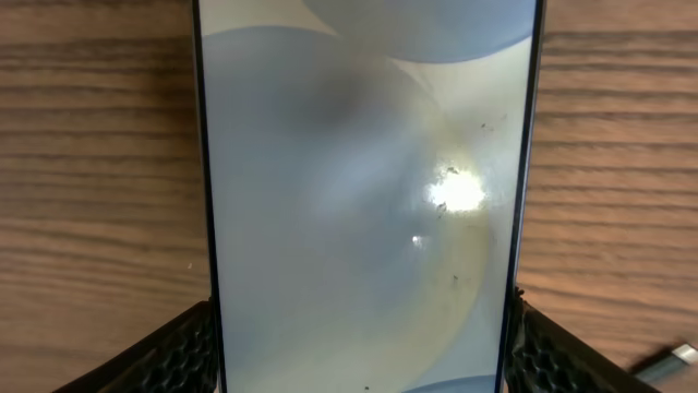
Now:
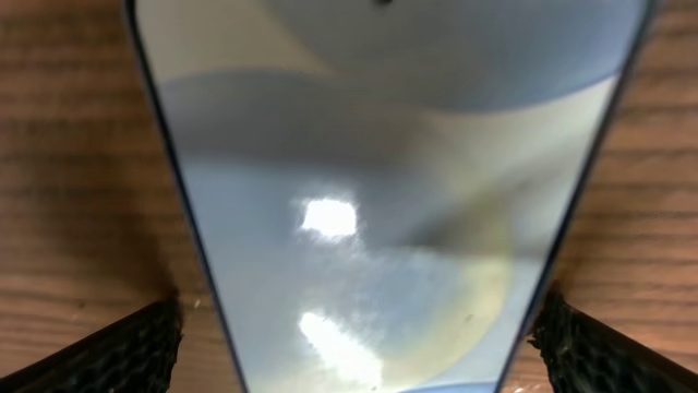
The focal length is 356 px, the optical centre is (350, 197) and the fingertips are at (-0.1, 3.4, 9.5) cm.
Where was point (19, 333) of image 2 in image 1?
[90, 273]
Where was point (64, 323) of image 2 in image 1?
[128, 265]
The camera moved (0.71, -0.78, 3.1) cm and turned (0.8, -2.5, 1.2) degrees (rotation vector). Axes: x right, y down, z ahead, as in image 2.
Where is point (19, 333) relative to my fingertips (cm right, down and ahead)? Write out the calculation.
In image 1: (90, 273)
Lens distortion: small
Without the rotation = (90, 273) rotated by (-0.8, 2.5, -1.2) degrees = (114, 281)
Shift in x = 114 - 19 = 95 px
Pixels from centre = 114 - 350 = -236 px
Depth = (focal length · move right - pixels from centre · move ahead) / shift = (356 · 0.71 - (-236) · 3.1) / 95 = (252.76 - (-731.6)) / 95 = 984.36 / 95 = 10.4 cm
Right of the camera = (x - centre x) · depth / focal length = (19 - 350) · 10.4 / 356 = -9.7 cm
Down from the camera = (y - centre y) · depth / focal length = (333 - 197) · 10.4 / 356 = 4.0 cm
From the fingertips = (right, down, depth) - fingertips = (-9.7, 4.0, 10.4) - (-0.1, 3.4, 9.5) = (-9.6, 0.6, 0.9) cm
Would the fingertips close on that exact spot? no
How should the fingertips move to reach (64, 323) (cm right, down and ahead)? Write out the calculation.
In image 1: (128, 265)
Lens distortion: small
Without the rotation = (128, 265) rotated by (-0.8, 2.5, -1.2) degrees = (150, 273)
Shift in x = 150 - 64 = 86 px
Pixels from centre = 150 - 350 = -200 px
Depth = (focal length · move right - pixels from centre · move ahead) / shift = (356 · 0.71 - (-200) · 3.1) / 86 = (252.76 - (-620)) / 86 = 872.76 / 86 = 10.1 cm
Right of the camera = (x - centre x) · depth / focal length = (64 - 350) · 10.1 / 356 = -8.1 cm
Down from the camera = (y - centre y) · depth / focal length = (323 - 197) · 10.1 / 356 = 3.6 cm
From the fingertips = (right, down, depth) - fingertips = (-8.1, 3.6, 10.1) - (-0.1, 3.4, 9.5) = (-8.0, 0.2, 0.6) cm
Would the fingertips close on that exact spot? no
